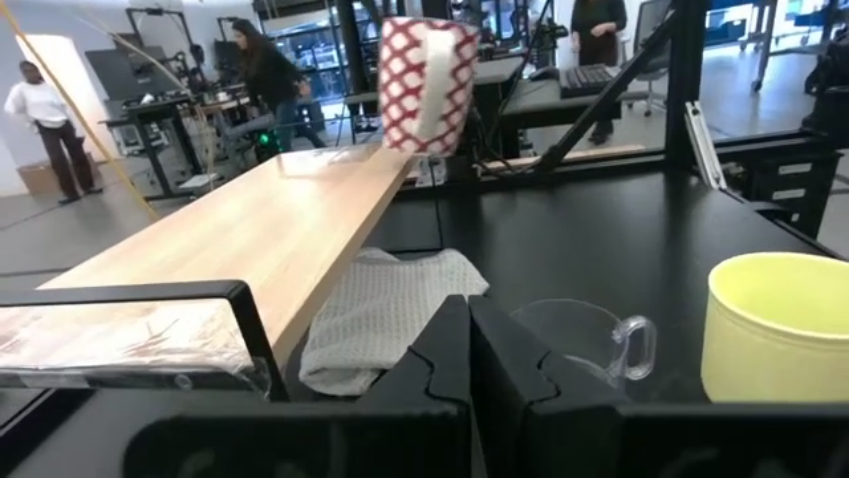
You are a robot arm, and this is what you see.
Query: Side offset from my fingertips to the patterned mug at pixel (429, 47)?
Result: The side offset from the fingertips to the patterned mug at pixel (429, 47) works out to 1.0 centimetres to the left.
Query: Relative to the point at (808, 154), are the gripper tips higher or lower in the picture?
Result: In the picture, the gripper tips appear lower than the point at (808, 154).
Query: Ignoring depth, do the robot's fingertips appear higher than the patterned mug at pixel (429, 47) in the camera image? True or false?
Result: False.
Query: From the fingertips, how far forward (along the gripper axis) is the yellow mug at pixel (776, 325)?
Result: Depth-wise, along the approach, the yellow mug at pixel (776, 325) lies in front of the fingers by 9.0 centimetres.
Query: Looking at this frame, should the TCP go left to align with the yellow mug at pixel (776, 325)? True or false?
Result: false
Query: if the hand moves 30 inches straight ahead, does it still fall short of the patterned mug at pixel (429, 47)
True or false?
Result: false
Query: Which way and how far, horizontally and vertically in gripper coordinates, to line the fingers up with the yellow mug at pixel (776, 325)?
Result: To line the gripper up with the yellow mug at pixel (776, 325) in its own frame, it should move 16.4 centimetres to the right and 5.6 centimetres down.
